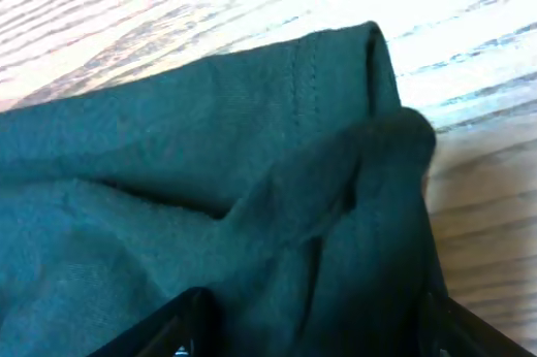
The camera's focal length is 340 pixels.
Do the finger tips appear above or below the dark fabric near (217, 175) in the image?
Below.
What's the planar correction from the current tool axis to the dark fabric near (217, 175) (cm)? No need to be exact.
Left 3 cm, up 3 cm.
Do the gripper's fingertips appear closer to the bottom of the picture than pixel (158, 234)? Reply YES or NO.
YES.
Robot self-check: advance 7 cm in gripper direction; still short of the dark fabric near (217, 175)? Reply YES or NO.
NO.
